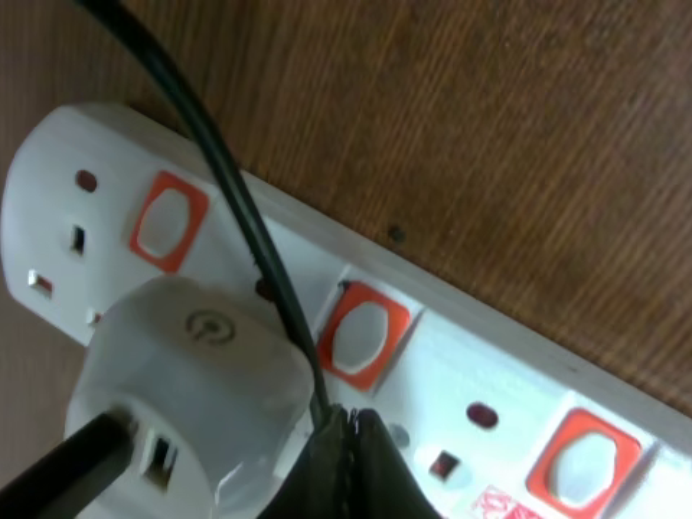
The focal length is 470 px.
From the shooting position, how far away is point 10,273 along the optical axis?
0.14m

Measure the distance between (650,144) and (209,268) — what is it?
102 mm

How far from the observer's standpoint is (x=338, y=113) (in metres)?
0.12

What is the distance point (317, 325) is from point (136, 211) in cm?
5.5

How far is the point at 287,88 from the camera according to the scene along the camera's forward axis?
0.12 metres

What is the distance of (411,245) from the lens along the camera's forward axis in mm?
123

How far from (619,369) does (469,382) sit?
4.2 cm

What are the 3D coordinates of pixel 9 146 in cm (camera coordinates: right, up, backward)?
(-12.0, 4.1, -16.8)

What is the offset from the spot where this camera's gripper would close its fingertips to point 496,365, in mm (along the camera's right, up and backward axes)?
(31, 11, -6)

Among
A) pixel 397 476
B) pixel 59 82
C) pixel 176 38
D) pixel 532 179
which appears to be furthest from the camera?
pixel 59 82

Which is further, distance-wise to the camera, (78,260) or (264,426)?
(78,260)

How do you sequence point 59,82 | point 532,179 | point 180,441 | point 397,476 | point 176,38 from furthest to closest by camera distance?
point 59,82 > point 176,38 > point 532,179 > point 180,441 > point 397,476

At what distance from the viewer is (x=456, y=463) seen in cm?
10.9

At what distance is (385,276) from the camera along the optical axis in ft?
0.36

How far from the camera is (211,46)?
12.6 cm

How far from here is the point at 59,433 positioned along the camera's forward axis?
22.2 cm

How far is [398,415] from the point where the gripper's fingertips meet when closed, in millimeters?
18

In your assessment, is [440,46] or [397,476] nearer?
[397,476]

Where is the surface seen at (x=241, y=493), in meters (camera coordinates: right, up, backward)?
(-0.021, -0.046, -0.092)

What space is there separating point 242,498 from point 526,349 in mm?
69

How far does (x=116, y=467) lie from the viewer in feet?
0.28

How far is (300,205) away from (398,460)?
74 mm

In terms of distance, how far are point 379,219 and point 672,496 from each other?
0.292 ft

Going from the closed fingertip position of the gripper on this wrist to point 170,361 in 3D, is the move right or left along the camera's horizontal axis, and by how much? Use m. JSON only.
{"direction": "left", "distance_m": 0.034}

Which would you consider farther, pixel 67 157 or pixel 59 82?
pixel 59 82

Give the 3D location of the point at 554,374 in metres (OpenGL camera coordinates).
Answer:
(0.046, -0.025, -0.101)

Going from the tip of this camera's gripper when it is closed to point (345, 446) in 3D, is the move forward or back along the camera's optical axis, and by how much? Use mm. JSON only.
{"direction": "back", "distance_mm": 18}
